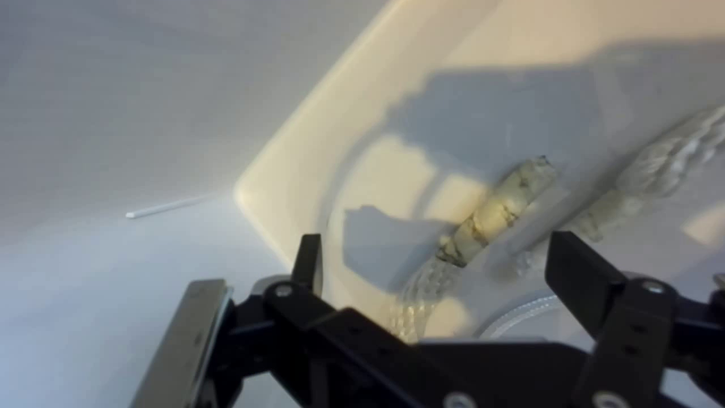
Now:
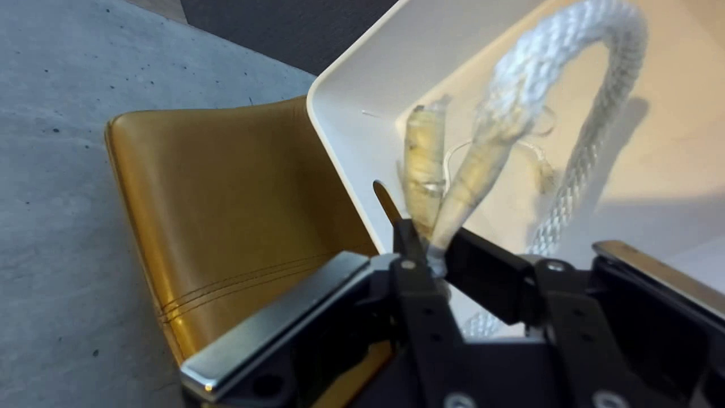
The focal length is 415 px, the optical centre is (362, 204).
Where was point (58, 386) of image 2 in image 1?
out of view
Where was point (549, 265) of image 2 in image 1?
on the gripper
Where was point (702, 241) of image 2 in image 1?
out of view
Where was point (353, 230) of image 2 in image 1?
out of view
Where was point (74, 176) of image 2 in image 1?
out of view
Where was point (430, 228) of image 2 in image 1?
moved
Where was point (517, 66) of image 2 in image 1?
moved
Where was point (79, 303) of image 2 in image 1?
out of view
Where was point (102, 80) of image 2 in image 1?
out of view
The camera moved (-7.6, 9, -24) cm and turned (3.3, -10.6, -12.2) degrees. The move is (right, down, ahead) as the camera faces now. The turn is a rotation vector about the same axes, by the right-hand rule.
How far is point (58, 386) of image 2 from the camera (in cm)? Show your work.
Same point in image 1: out of view, so can't triangulate
Estimated depth ≈ 36.6 cm
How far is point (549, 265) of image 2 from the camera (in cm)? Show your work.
Same point in image 1: it moves with the camera, so can't triangulate
Estimated depth ≈ 12.5 cm
